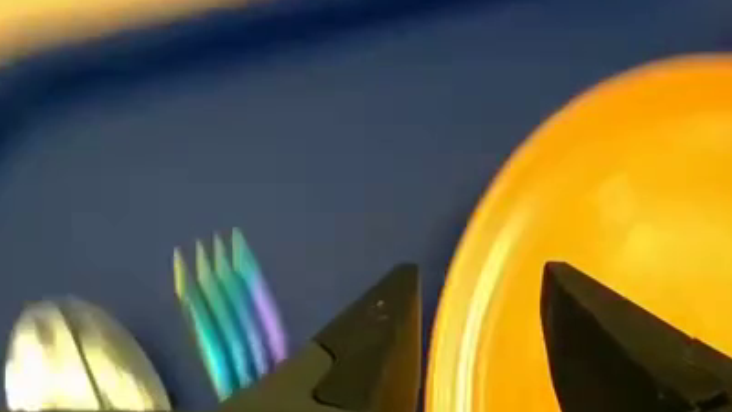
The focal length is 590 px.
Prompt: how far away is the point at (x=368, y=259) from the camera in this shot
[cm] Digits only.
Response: 22.8

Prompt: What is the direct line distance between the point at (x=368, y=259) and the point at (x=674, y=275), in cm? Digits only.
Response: 12.1

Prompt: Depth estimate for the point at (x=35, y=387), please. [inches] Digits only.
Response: 7.6

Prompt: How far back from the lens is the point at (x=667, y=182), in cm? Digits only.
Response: 22.3

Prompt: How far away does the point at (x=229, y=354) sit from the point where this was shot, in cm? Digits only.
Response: 21.3

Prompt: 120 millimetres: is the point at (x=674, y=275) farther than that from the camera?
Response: Yes

